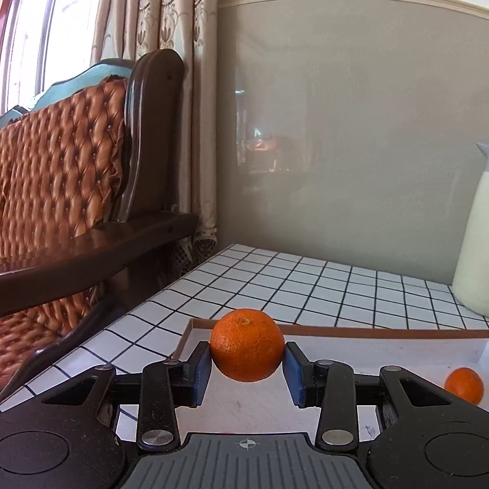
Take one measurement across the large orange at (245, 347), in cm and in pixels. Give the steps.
Physical size ≈ 3.5 cm
Edges: (239, 381), (254, 309)
Apparent size = √((254 − 239)² + (381 − 309)²) = 74 px
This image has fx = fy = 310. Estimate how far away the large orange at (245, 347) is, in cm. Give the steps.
Distance = focal length × physical size ÷ apparent size = 310 × 3.5 ÷ 74 = 14.7 cm
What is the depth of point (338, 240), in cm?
57.3
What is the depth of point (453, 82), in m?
0.375
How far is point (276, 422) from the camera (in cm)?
22.0
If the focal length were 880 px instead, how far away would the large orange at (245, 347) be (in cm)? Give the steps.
Distance = focal length × physical size ÷ apparent size = 880 × 3.5 ÷ 74 = 41.6 cm
